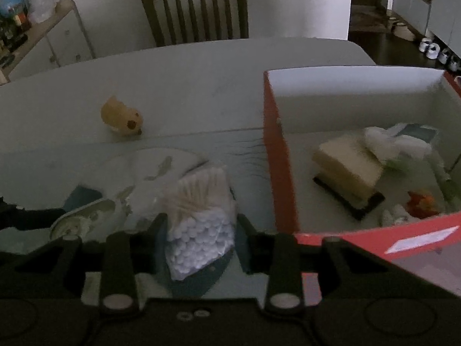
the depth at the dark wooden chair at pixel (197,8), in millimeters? Roughly 1125mm
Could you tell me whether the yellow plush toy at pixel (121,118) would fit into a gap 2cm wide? Nope
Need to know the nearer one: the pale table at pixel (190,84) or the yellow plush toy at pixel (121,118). The yellow plush toy
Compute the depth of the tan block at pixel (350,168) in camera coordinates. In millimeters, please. Roughly 267mm
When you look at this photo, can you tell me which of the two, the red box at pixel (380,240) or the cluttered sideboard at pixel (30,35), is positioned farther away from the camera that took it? The cluttered sideboard
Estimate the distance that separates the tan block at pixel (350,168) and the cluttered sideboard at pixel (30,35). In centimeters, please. Roughly 118.1cm
